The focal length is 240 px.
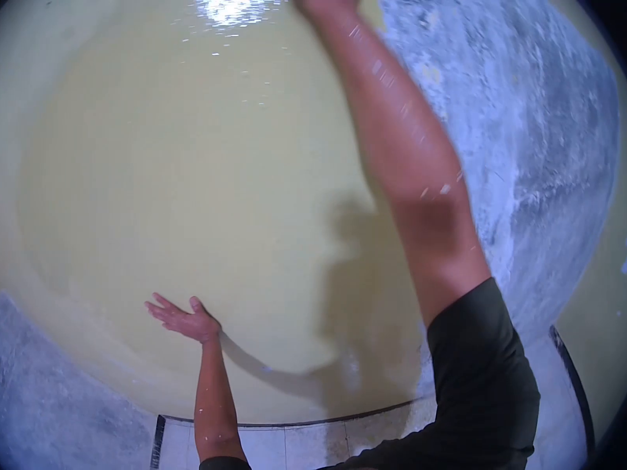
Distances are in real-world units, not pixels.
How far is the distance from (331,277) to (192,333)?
0.330 meters

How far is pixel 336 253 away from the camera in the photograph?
39.8cm

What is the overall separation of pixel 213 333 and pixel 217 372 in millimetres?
86

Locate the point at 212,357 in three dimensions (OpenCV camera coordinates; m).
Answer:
(-0.202, 0.254, 0.418)

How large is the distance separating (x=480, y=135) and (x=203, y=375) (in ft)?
2.149

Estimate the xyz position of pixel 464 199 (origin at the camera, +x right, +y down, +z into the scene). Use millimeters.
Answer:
(133, -31, 179)

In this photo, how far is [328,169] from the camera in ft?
1.005

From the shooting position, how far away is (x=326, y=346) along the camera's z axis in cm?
56.7

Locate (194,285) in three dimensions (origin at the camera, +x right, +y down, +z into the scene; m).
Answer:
(-0.223, 0.096, 0.407)

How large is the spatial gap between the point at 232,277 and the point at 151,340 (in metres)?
0.400

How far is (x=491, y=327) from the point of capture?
14.3 centimetres

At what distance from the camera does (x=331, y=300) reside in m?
0.463

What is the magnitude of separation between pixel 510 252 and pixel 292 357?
0.630 metres

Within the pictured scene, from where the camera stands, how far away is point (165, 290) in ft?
1.349

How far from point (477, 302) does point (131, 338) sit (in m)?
0.802

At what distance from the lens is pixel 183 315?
0.443 meters

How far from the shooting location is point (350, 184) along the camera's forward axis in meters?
0.322

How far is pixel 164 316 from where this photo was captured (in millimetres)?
439
